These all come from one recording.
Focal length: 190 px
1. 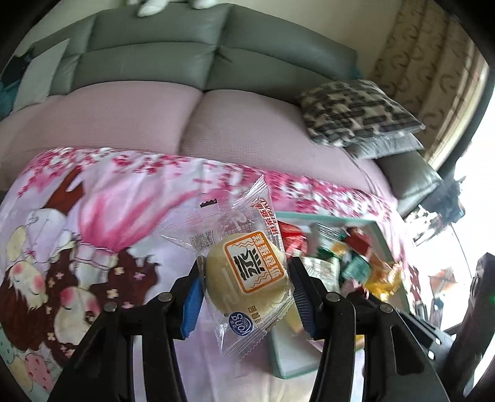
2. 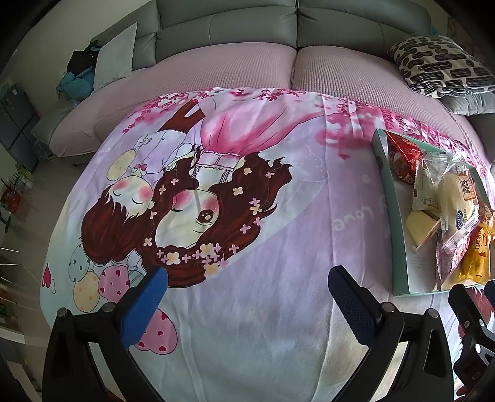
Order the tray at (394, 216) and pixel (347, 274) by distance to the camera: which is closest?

pixel (347, 274)

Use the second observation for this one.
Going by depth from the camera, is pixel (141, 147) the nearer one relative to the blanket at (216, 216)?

no

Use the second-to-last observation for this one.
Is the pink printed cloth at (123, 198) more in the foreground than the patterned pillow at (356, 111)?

yes

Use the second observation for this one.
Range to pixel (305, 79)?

383 mm

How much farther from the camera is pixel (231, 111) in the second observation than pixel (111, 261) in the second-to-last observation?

100 mm

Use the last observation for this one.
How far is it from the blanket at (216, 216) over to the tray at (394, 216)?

207 mm

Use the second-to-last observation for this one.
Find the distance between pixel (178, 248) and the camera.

238 mm

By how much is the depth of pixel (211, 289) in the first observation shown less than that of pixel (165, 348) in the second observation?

53 mm

